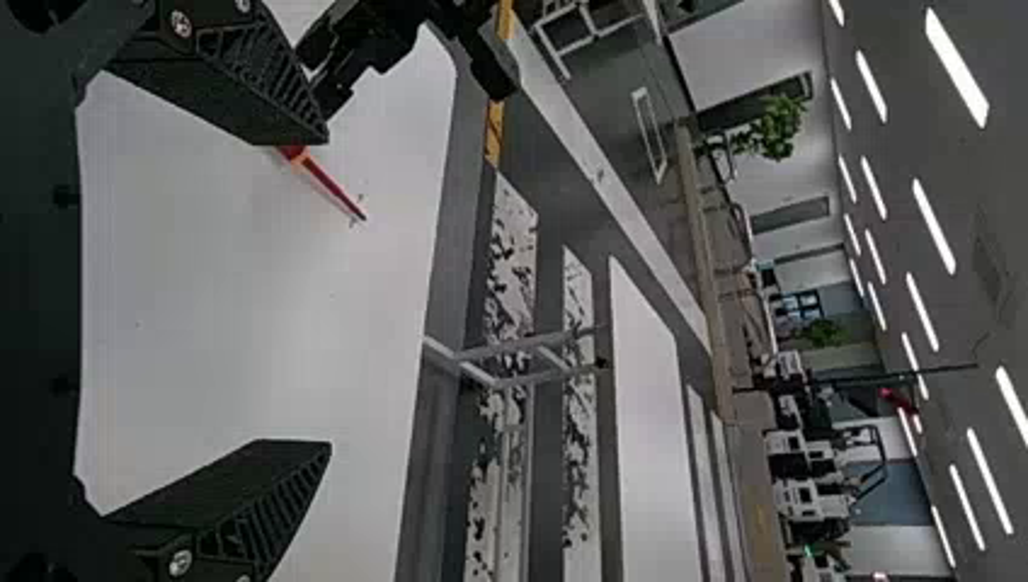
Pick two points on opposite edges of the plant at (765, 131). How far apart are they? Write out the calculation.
Real size ≈ 86.8 cm
Opposite edges: (759, 153), (777, 95)
Apparent size = √((777 - 759)² + (153 - 95)²) = 61 px
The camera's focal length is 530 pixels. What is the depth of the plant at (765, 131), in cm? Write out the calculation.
Depth = focal length × real size / apparent size = 530 × 86.8 / 61 = 754.2 cm
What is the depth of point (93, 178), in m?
0.382
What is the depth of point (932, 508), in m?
8.951
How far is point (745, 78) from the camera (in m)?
8.556
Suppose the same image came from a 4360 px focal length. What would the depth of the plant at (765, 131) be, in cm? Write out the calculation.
Depth = focal length × real size / apparent size = 4360 × 86.8 / 61 = 6204.1 cm
